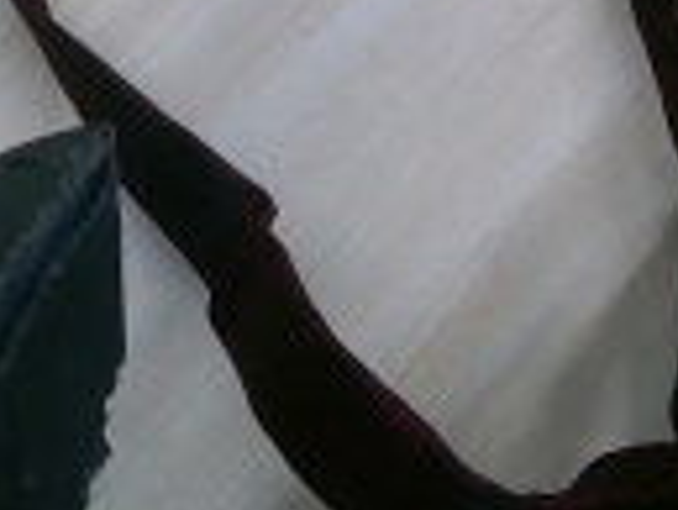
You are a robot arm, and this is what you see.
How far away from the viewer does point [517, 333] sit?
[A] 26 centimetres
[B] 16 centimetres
[B]
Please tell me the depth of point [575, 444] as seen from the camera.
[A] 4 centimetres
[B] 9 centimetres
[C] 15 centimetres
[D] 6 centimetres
[C]
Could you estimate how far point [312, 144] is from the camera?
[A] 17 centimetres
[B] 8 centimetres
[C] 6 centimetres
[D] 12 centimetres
[A]
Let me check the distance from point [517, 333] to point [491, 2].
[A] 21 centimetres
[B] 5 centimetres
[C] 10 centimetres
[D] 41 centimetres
[B]
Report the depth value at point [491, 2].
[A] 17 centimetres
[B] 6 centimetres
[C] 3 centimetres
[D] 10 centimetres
[A]
